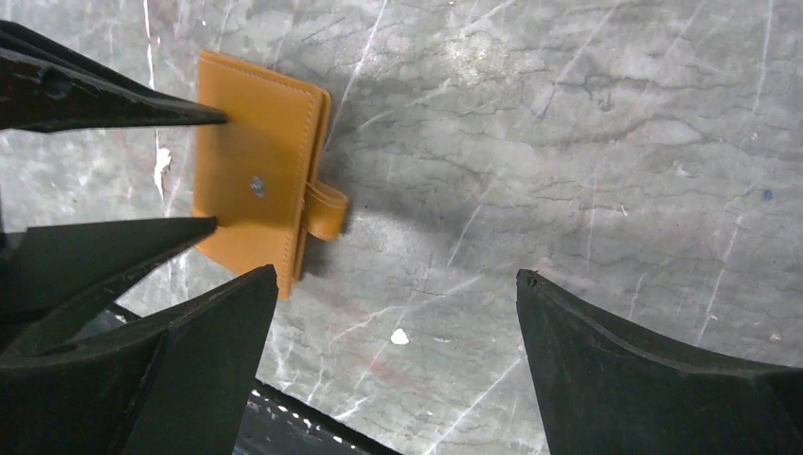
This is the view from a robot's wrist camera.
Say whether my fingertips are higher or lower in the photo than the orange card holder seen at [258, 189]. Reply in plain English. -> The fingertips are lower in the photo.
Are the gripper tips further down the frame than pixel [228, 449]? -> No.
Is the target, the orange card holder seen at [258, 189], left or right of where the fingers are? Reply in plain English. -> I'd say left.
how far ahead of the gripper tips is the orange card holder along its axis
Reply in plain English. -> 2.2 in more.
